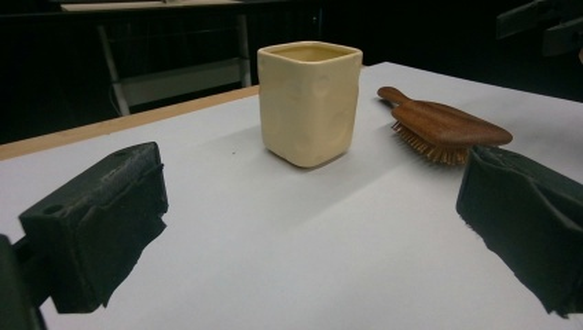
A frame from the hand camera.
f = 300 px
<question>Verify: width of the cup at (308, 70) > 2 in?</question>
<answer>yes</answer>
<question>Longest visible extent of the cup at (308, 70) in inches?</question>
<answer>5.4</answer>
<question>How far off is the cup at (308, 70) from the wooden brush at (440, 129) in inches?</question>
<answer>5.6</answer>
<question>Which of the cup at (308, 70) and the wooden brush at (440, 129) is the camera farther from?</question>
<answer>wooden brush</answer>
